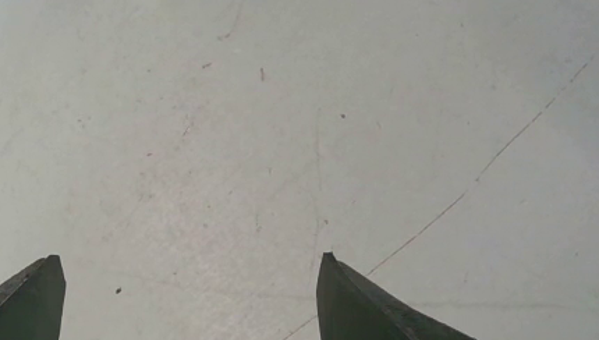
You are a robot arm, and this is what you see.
viewer distance to the surface at 361,32 = 0.315 m
depth reading for the surface at 332,130 = 0.313 m
range to the surface at 353,201 = 0.303 m
closer to camera (the surface at 563,262 vs the surface at 135,277) = the surface at 563,262
sensor-to-surface at 564,78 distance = 0.276 m
